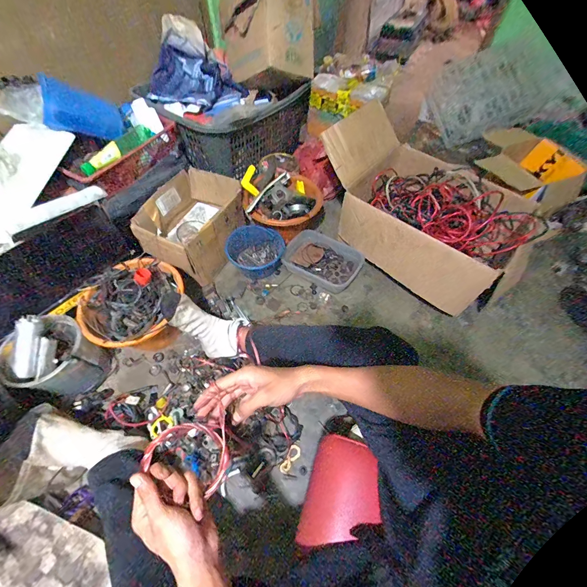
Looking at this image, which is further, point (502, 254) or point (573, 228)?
point (573, 228)

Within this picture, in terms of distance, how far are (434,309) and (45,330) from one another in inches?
40.76

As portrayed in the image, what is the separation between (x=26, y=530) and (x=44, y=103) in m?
0.970

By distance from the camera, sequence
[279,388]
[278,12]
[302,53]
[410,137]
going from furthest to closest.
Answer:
[410,137] > [302,53] > [278,12] > [279,388]

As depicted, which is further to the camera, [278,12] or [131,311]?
[278,12]

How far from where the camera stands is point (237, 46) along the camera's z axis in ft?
3.209

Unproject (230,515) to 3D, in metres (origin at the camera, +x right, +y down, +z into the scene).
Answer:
(-0.133, 0.471, 0.613)

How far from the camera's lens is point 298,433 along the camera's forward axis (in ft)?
2.355

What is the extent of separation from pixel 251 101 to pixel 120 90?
1.389 ft

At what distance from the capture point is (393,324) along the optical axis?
0.923m

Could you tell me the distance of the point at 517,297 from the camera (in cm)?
84.3

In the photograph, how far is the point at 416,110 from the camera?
5.689 ft

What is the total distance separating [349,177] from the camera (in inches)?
35.47

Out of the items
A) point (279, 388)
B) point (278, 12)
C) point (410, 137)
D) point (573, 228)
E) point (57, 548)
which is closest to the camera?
point (279, 388)

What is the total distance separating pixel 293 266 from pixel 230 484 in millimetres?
613

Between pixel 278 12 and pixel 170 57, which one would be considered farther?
pixel 170 57

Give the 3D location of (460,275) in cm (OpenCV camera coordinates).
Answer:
(48.1, -5.1, 82.9)

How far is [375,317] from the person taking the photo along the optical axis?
928 mm

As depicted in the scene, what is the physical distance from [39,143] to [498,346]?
1377 millimetres

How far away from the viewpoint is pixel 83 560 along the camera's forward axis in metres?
0.586

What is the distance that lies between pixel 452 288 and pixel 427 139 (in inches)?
46.52

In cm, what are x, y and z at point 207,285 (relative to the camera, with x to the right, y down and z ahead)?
(-28.5, -2.6, 94.8)

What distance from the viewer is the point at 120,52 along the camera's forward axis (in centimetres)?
90.3
